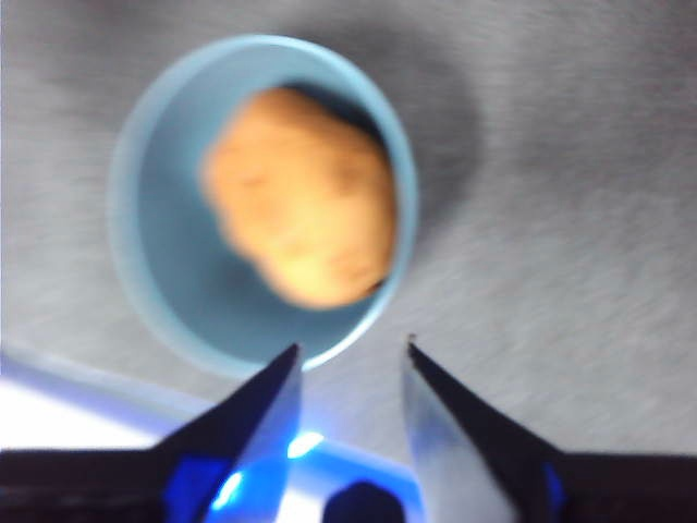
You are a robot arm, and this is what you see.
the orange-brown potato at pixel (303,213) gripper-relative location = left 19mm / up 25mm / forward 55mm
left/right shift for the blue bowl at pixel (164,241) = left 83mm
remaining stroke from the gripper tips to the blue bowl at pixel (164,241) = 88mm
